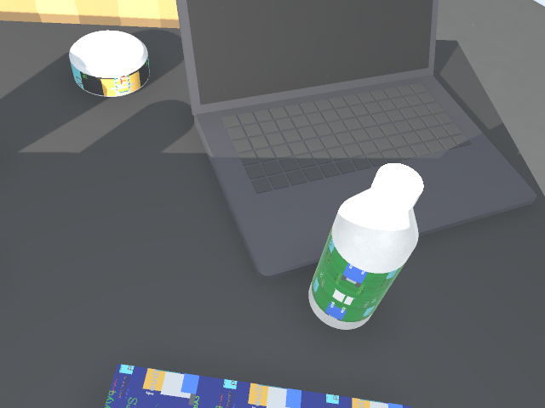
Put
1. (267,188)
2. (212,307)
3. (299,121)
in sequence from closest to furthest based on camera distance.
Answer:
(212,307)
(267,188)
(299,121)

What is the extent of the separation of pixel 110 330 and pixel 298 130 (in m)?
0.284

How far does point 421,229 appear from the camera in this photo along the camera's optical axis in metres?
0.475

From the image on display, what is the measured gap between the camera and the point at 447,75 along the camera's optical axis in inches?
25.90

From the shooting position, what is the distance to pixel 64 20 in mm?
968

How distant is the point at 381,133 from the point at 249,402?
0.333 meters

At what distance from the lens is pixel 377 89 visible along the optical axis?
0.601 meters

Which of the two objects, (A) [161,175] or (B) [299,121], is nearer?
(A) [161,175]

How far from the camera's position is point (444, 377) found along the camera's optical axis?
1.306 feet

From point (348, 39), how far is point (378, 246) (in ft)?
1.090

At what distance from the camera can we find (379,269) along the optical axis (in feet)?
1.099

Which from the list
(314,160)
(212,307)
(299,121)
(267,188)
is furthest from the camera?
(299,121)

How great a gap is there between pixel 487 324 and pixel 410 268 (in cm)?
8.1

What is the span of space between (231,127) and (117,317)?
0.768ft

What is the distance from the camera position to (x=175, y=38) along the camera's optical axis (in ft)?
2.086

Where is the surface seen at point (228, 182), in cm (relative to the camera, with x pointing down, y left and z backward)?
(-2.1, 4.3, -48.2)

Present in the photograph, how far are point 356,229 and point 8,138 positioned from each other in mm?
377

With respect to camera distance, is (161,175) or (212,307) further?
(161,175)

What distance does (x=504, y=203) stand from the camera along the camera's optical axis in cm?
50.9

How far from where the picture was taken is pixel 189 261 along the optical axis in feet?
1.431

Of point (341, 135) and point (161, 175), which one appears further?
point (341, 135)

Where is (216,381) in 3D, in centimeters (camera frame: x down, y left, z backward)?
(12.6, 4.0, -34.7)

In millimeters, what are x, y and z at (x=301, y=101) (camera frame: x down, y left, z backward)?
(-120, -34, -570)
